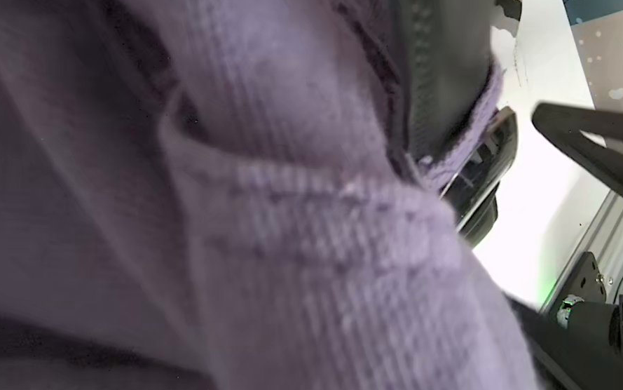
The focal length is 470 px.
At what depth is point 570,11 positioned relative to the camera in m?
0.613

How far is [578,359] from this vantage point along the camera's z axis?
0.135 m

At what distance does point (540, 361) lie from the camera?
0.488 ft

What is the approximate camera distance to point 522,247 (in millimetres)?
467

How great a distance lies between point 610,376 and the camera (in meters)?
0.129

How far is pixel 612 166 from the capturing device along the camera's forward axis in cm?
18.7

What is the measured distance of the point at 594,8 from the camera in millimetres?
579

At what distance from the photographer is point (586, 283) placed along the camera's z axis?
0.520 meters

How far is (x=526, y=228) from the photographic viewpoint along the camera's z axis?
0.474 metres
